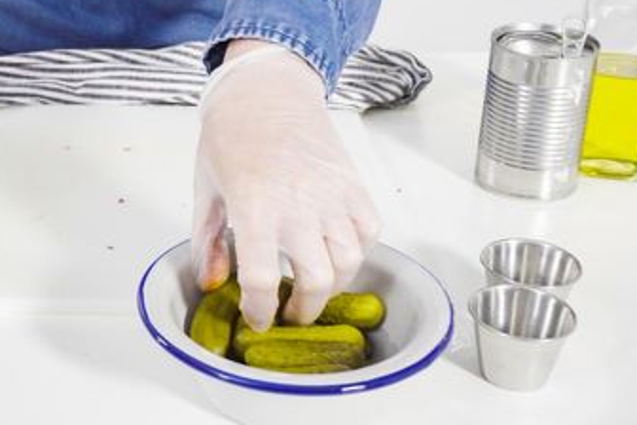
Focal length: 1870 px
Camera distance of the striped kitchen towel (m)? Round it. Answer in JSON.
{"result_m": 1.6}

How far does the camera sit from the rolled sleeve cuff @ (285,19) (m)? Round it. Answer in JSON.
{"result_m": 1.2}

What depth would a depth sensor at the camera report for the pickled cucumber @ (296,334) (m)? Round it. Answer in JSON.
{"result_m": 1.1}

need distance the spot at (630,270) to the white latex glove @ (275,188)
Measure in m. Round it. Answer in JSON.
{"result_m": 0.3}

How far is it from the metal tin can @ (533,112) over to the striped kitchen towel @ (88,82) (m)? Round it. Answer in JSON.
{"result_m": 0.4}

